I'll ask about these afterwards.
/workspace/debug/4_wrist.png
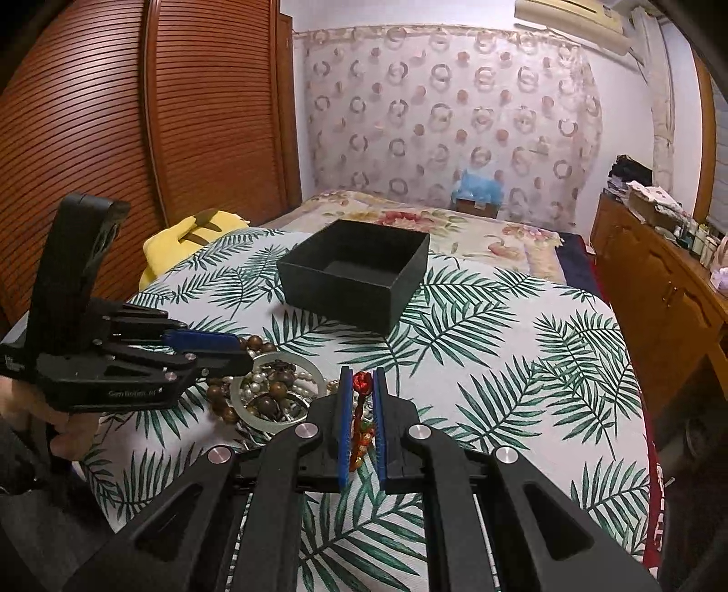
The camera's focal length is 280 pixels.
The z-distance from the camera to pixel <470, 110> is 153.3 centimeters.
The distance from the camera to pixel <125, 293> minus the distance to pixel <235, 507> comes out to 65.5 centimeters.
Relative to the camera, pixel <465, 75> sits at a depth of 137.2 centimeters.
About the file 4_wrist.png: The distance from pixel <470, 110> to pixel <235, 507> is 222.3 centimeters.
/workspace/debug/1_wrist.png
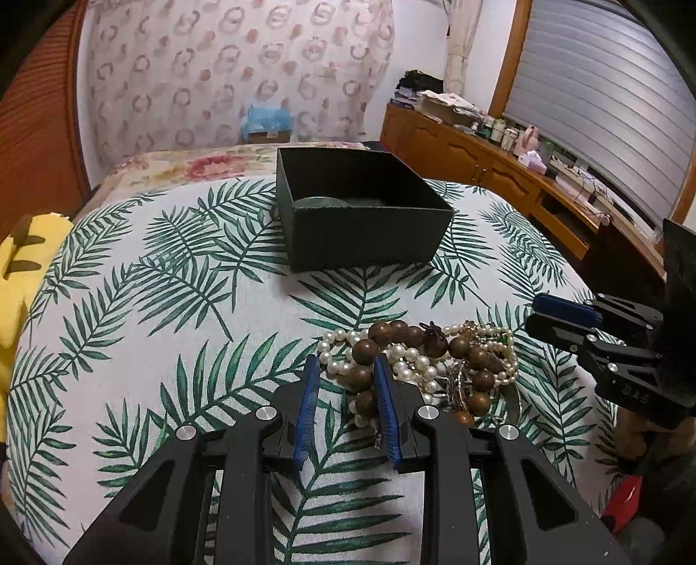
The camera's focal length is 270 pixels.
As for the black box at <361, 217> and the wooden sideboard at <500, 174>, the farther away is the wooden sideboard.
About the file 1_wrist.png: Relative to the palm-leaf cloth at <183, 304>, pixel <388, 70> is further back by 142.9 centimeters.
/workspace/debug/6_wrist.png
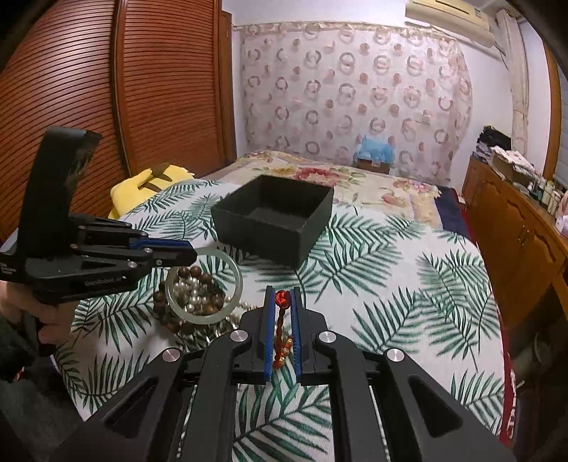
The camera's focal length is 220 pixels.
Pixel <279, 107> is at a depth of 193.8 centimeters.
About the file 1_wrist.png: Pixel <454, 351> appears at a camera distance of 14.6 centimeters.
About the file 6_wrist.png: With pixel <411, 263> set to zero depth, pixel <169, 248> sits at -9.2 centimeters.
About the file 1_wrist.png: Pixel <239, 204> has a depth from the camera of 25.2 centimeters.
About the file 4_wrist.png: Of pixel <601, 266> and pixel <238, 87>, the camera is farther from pixel <601, 266>.
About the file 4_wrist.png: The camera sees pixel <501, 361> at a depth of 23.4 centimeters.
